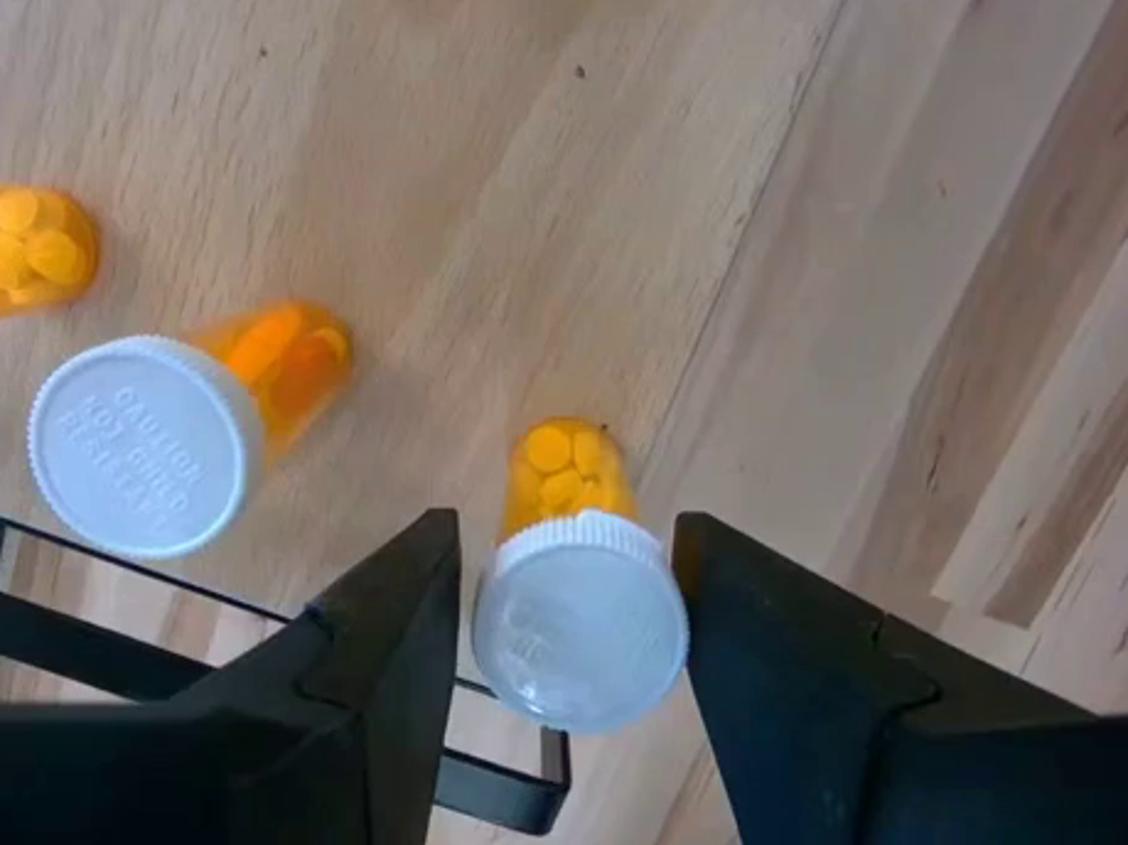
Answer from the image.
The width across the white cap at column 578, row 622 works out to 2.4 cm.
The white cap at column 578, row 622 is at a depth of 8.9 cm.
